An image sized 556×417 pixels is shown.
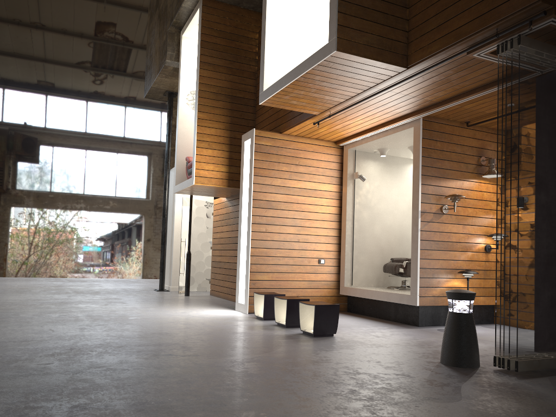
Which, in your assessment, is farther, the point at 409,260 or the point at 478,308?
the point at 409,260

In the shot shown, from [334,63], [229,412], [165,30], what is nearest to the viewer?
[229,412]

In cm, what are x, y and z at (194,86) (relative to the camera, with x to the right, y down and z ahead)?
(-179, -315, 1035)

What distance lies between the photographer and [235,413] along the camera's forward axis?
287cm

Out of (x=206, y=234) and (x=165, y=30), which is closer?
(x=165, y=30)

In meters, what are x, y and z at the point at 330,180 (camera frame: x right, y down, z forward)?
(0.95, -0.94, 8.65)

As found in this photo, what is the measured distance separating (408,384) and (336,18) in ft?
11.8

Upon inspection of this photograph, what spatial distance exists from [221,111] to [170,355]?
18.8 feet

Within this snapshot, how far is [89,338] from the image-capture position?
5.17 m

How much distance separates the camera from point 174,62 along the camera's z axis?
1054 cm

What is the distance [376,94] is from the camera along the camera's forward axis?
593 cm

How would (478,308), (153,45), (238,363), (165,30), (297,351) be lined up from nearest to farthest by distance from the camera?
(238,363)
(297,351)
(478,308)
(165,30)
(153,45)

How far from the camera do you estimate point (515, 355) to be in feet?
13.9

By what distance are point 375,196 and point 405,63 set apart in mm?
3742

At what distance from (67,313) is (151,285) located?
7.07 m

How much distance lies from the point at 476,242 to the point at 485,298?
2.88ft

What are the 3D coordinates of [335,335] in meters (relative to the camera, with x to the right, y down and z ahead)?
(0.71, 1.27, 5.93)

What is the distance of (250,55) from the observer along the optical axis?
9.34 m

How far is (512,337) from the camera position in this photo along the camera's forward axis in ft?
13.9

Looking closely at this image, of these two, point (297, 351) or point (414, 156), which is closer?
point (297, 351)

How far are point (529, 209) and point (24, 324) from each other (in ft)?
19.0

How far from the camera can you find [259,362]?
4.28m

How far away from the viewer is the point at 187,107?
1027 cm
